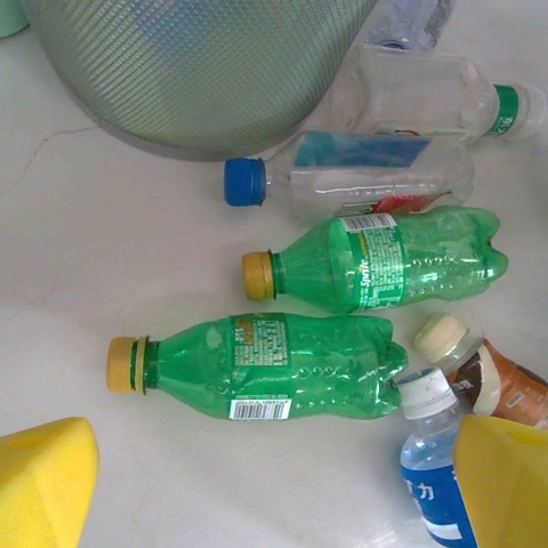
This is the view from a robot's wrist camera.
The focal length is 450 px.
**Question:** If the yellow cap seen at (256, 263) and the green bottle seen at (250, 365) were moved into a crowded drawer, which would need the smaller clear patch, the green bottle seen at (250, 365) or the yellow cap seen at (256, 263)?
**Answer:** the yellow cap

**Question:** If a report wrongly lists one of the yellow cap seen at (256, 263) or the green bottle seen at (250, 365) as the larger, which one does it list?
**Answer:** the yellow cap

